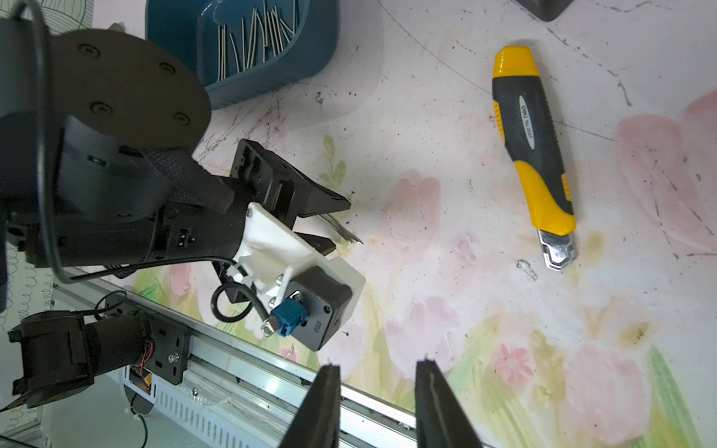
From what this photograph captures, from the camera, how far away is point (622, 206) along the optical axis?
21.4cm

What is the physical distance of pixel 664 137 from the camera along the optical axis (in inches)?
7.93

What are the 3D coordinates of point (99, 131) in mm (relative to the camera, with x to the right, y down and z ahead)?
(-101, -34, 129)

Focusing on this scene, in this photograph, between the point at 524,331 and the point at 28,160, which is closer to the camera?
the point at 28,160

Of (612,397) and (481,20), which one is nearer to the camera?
(612,397)

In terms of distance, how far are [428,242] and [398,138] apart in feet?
0.311

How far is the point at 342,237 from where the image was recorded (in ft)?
1.087

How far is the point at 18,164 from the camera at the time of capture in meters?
0.138

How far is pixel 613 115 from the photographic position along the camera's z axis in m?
0.214

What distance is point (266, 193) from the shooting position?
0.742ft

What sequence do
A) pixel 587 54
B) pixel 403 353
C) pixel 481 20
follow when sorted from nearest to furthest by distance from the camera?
pixel 587 54, pixel 481 20, pixel 403 353

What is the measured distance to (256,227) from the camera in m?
0.226

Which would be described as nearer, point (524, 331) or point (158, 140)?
point (158, 140)

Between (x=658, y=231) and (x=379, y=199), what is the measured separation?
0.209 meters

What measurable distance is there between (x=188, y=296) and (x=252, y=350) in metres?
0.129

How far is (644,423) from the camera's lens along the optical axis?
0.216m

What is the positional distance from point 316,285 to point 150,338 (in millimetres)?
399

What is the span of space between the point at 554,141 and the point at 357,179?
17.4 cm

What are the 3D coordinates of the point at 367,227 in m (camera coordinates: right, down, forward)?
(0.010, 0.002, 0.316)

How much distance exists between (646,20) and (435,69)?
0.149 metres

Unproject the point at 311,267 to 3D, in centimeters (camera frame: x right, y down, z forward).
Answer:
(-2.8, 2.4, 20.2)

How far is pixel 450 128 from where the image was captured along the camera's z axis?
0.894ft

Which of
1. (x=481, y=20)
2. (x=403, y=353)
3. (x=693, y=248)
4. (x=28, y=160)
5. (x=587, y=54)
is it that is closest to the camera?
(x=28, y=160)
